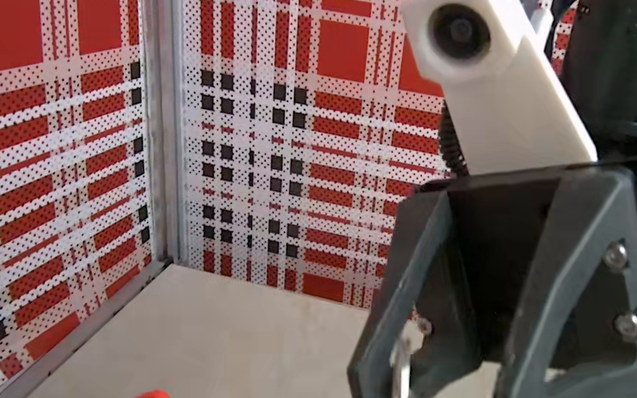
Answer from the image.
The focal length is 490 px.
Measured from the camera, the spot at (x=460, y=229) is 18.4 cm away.
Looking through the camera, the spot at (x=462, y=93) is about 17.1 cm away.
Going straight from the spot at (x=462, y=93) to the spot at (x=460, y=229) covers 4.9 cm.
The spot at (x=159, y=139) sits 77.4 cm from the camera.
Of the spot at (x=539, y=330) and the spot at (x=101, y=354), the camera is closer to the spot at (x=539, y=330).
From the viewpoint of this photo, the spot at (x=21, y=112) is 57.4 cm away.
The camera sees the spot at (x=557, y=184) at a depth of 15.4 cm.
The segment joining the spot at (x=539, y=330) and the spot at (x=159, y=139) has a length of 72.6 cm.
